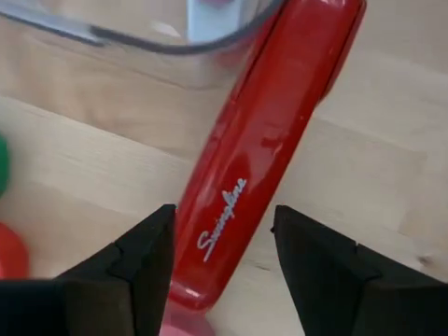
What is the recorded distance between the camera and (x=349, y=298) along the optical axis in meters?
0.065

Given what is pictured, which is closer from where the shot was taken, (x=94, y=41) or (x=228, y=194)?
(x=228, y=194)

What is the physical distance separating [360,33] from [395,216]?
10.9 centimetres

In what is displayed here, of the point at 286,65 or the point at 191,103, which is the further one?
the point at 191,103

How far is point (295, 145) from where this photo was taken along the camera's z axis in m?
0.133

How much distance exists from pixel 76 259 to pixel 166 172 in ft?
0.273

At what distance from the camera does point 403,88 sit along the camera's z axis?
0.184 meters

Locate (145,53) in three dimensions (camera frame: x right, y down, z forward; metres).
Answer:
(-0.048, -0.071, 0.184)

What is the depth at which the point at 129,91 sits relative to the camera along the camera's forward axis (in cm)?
18.5

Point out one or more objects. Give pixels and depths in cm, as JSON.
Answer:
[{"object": "red stapler", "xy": [275, 140], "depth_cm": 12.9}]

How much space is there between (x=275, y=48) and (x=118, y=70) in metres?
0.103

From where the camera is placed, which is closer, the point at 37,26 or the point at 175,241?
the point at 175,241

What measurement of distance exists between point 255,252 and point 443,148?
0.126 m

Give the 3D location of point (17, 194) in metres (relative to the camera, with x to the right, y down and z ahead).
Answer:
(-0.136, 0.017, 0.187)

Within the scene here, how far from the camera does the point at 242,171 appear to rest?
0.127 metres

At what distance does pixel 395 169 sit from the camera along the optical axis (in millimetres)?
188

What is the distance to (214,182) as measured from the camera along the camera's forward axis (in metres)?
0.126

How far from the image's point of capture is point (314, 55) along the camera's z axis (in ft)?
0.427
